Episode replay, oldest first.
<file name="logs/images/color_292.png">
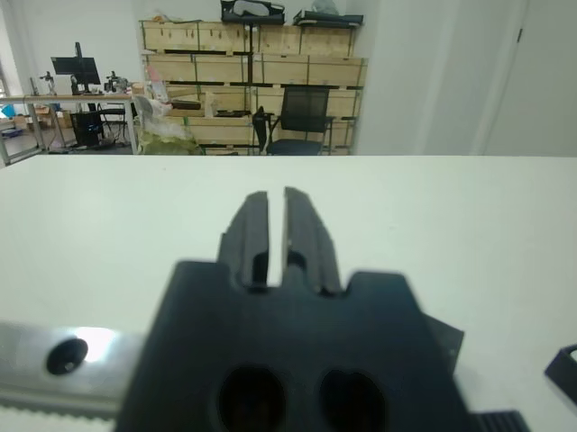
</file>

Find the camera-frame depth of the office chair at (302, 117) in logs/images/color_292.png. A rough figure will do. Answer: About 2.5 metres.
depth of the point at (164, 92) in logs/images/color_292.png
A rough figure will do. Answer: About 2.4 metres.
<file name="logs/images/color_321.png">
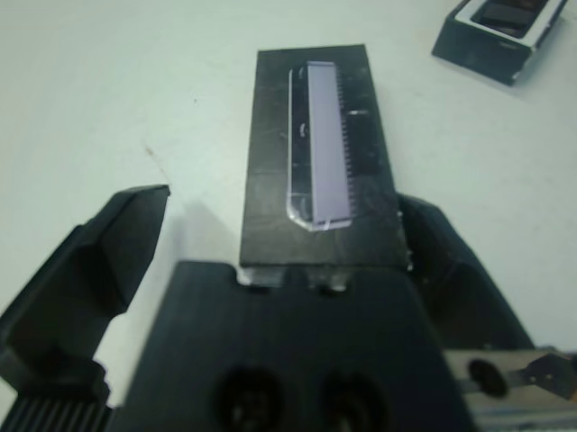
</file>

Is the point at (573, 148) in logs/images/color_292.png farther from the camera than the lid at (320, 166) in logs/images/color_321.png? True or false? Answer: True.
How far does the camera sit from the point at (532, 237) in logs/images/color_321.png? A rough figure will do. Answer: About 0.1 metres.
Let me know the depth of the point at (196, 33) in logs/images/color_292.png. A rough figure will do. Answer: About 2.4 metres.
